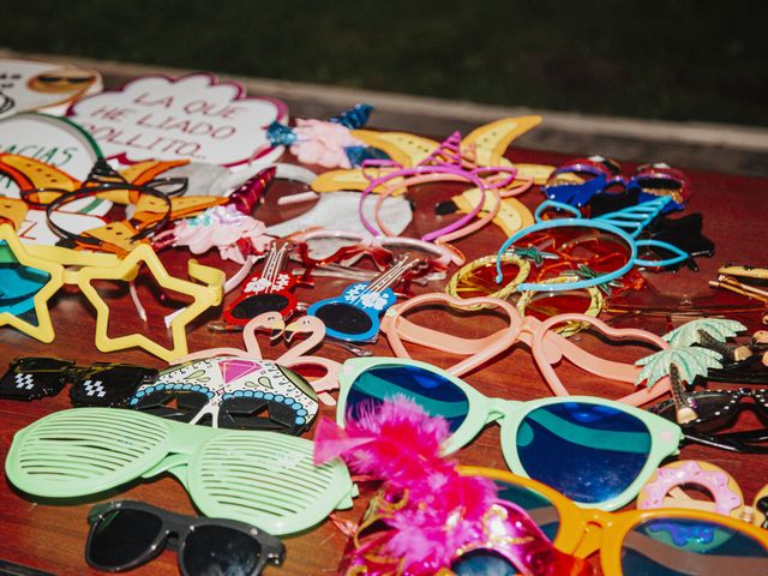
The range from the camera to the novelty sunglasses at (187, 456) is 40.1 inches.
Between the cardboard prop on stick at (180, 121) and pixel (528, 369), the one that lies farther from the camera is the cardboard prop on stick at (180, 121).
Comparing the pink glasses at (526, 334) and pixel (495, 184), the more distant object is pixel (495, 184).
